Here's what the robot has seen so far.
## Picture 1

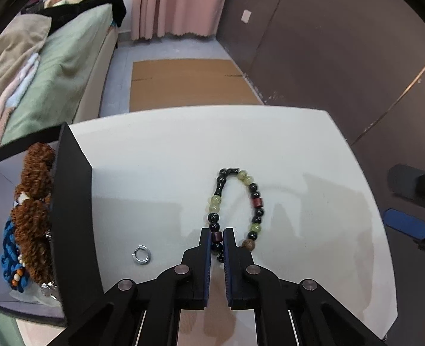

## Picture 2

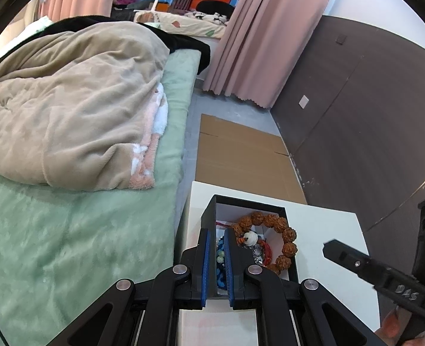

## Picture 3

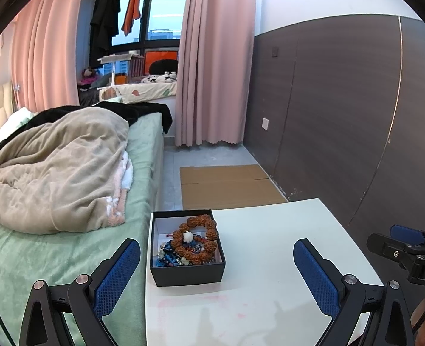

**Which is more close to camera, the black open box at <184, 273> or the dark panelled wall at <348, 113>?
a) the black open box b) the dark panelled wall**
a) the black open box

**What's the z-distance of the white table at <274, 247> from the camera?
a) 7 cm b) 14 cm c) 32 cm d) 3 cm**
c) 32 cm

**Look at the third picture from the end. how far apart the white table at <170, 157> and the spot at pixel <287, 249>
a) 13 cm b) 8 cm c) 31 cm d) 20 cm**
a) 13 cm

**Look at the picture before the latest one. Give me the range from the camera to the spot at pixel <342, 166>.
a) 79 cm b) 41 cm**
a) 79 cm

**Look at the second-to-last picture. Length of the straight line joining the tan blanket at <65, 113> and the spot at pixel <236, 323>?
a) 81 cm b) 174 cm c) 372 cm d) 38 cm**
d) 38 cm

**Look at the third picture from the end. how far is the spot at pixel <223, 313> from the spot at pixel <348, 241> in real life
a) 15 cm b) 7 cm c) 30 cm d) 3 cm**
a) 15 cm

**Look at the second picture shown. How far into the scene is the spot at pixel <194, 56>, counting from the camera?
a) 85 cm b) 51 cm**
a) 85 cm

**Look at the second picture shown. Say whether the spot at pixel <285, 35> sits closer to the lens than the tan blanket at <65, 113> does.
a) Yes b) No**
b) No

